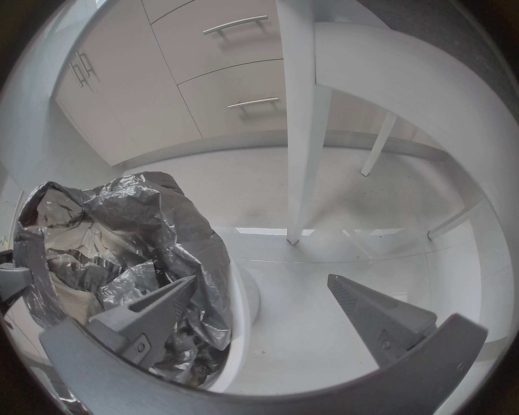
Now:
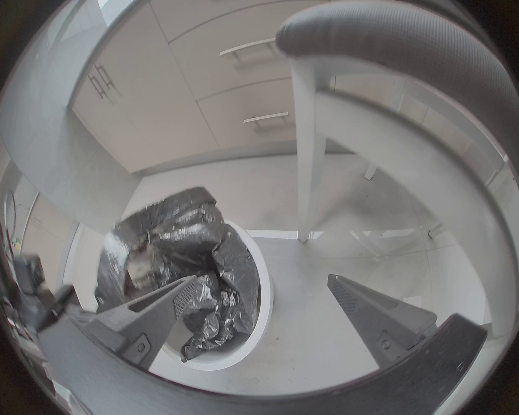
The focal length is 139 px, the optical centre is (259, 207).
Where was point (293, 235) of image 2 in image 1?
[282, 233]
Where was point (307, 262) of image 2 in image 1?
[297, 266]
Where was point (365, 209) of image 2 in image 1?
[361, 207]
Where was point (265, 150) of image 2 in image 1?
[252, 141]
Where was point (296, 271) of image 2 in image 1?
[284, 276]
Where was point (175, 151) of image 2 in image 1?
[155, 141]
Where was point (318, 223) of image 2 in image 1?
[310, 222]
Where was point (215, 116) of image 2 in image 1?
[197, 101]
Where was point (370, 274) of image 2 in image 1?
[367, 279]
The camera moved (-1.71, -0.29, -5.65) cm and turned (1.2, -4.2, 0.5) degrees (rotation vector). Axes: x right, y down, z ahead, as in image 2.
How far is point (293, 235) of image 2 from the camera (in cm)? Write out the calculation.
Same point in image 1: (282, 233)
Lens distortion: small
With the camera's turn undone = (282, 233) rotated by (-1.2, 4.2, -0.5) degrees = (293, 236)
Parallax in y = 236 - 235 = 1 px, too small to triangulate
Depth by eye ≈ 43.3 cm
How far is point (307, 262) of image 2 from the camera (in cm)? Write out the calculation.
Same point in image 1: (297, 266)
Lens distortion: small
With the camera's turn undone = (297, 266) rotated by (-1.2, 4.2, -0.5) degrees = (309, 271)
Parallax in y = 271 - 262 = 9 px, too small to triangulate
Depth by eye ≈ 38.1 cm
